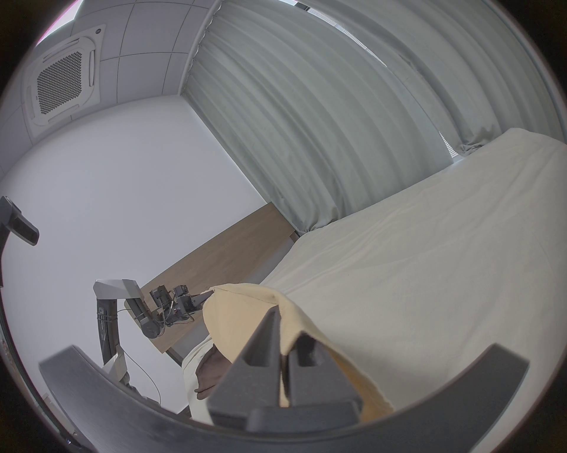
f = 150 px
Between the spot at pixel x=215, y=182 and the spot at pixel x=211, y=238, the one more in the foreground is the spot at pixel x=211, y=238.
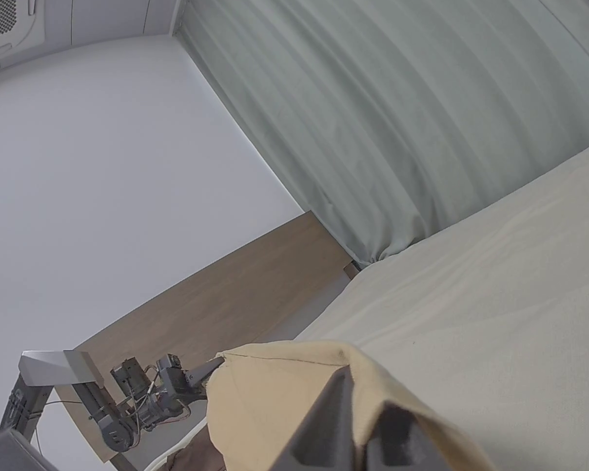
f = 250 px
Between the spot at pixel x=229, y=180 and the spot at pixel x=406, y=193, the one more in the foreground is the spot at pixel x=406, y=193.
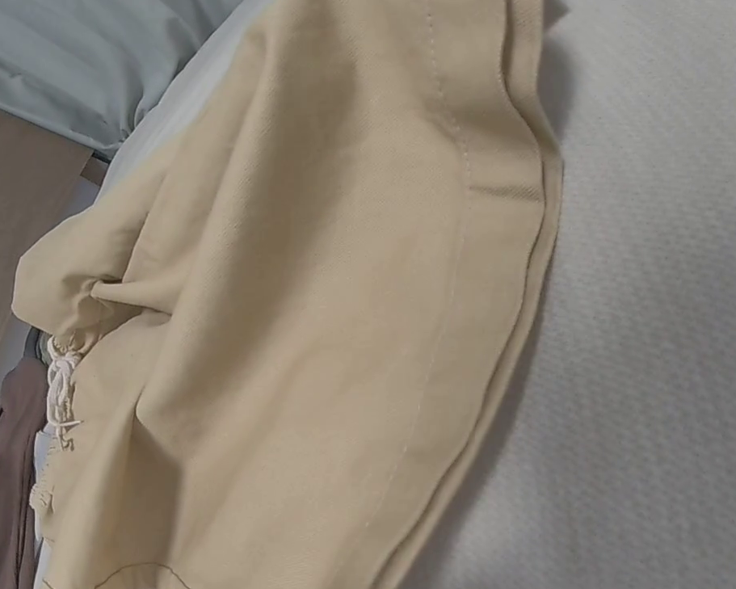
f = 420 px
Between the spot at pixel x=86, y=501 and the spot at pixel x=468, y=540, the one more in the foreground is the spot at pixel x=468, y=540.
